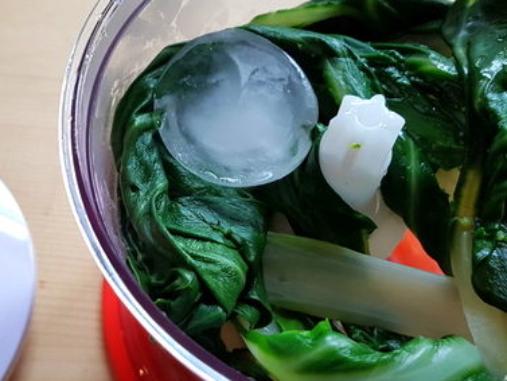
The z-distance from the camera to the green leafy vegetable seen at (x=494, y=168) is 34.0 cm.
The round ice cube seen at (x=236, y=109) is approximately 4.3 cm in width.
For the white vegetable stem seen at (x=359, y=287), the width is 1.9 cm.
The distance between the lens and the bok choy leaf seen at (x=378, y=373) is 31.2 cm.
